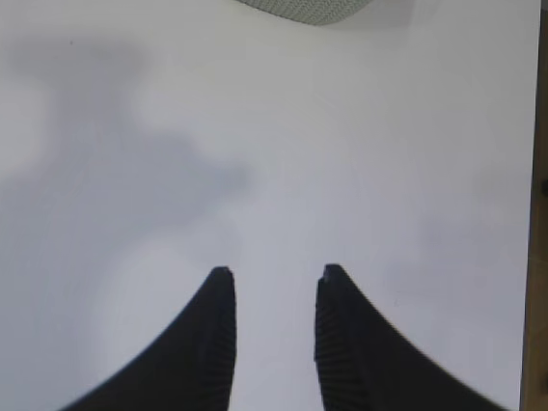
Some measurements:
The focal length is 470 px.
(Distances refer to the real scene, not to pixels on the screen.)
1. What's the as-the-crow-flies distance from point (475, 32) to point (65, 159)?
Approx. 14.7in.
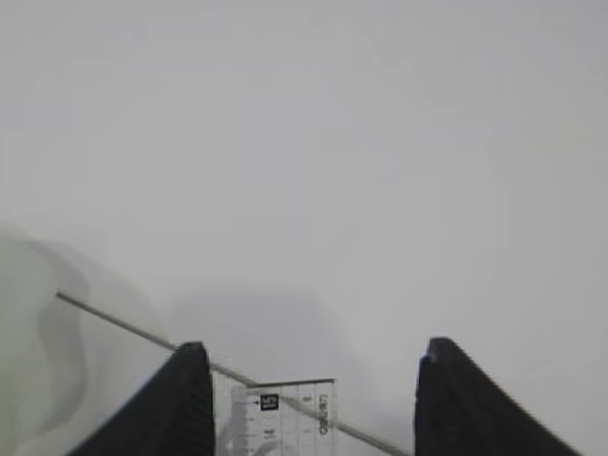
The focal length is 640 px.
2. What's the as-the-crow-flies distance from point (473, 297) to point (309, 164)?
Approx. 6.0in.
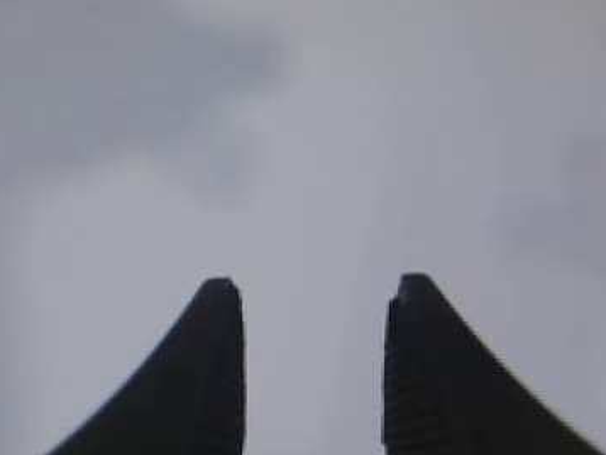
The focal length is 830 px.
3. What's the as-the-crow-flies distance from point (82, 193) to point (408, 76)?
Approx. 5.6in.
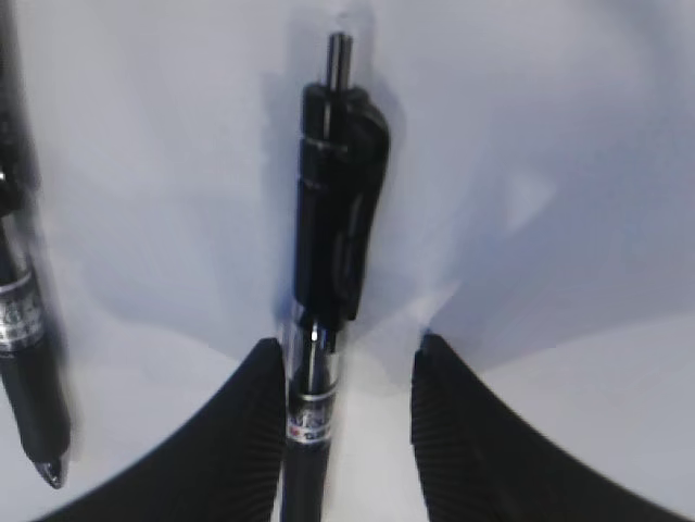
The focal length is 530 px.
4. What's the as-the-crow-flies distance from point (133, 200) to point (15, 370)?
Approx. 2.2in.
